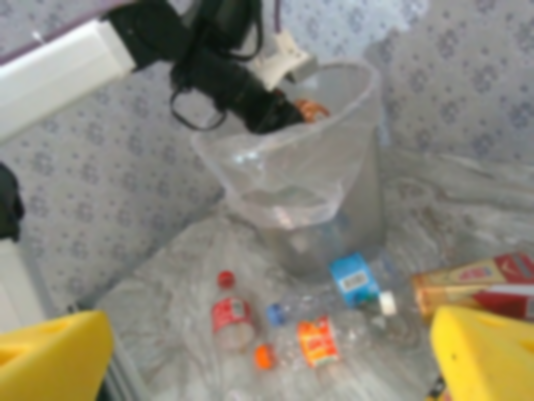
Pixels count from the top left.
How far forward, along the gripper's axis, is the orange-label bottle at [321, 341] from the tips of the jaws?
225 mm
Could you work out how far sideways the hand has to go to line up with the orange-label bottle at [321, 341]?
right 67 mm
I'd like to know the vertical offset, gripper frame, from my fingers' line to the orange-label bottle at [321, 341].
down 263 mm
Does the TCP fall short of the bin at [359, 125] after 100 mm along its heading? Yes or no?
yes
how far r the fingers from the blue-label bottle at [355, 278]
378 mm
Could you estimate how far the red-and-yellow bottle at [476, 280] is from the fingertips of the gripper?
386 mm
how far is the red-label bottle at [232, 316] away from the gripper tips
410 mm
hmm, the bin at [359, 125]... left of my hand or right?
right
